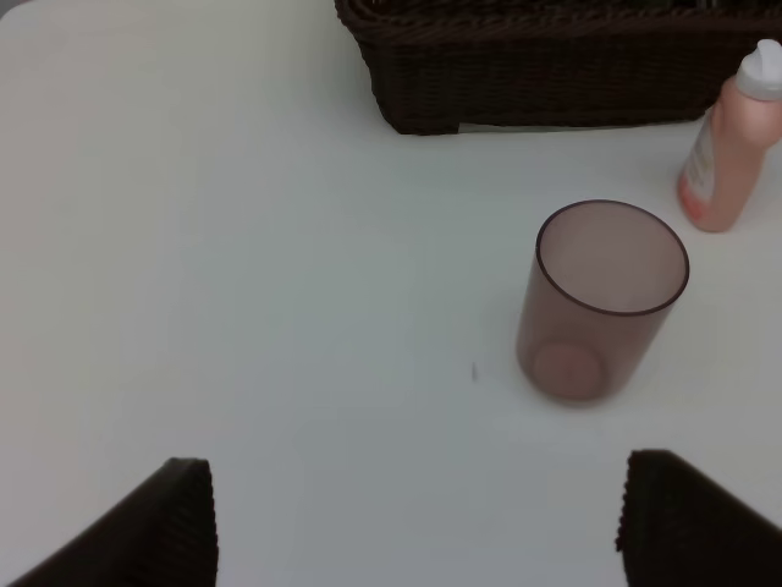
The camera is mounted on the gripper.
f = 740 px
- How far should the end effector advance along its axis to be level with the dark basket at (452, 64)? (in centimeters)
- 38.8 cm forward.
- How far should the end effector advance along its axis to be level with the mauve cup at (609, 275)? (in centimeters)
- 24.8 cm forward.
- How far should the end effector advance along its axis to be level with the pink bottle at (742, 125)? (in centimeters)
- 32.1 cm forward.
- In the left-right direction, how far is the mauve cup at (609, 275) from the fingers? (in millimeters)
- 105 mm to the right, more or less.
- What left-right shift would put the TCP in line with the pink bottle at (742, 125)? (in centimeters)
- Something like 19.2 cm to the right.
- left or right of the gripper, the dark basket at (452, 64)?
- Confirmed: right.
